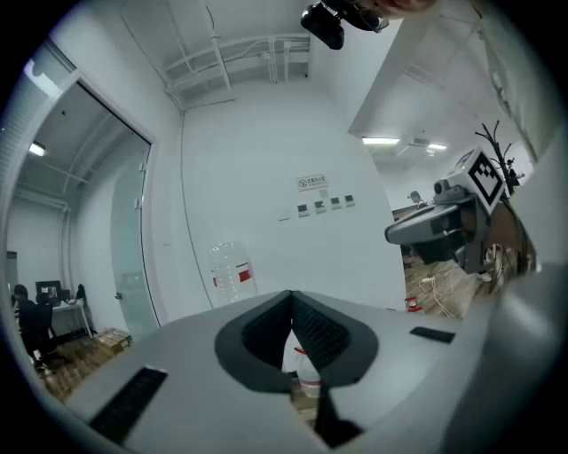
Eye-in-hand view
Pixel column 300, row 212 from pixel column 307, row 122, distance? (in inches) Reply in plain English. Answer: Estimated: 37.4 in.
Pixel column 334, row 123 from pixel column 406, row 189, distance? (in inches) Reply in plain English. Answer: Estimated: 127.2 in.
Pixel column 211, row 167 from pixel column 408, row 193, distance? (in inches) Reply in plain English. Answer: Estimated: 171.3 in.
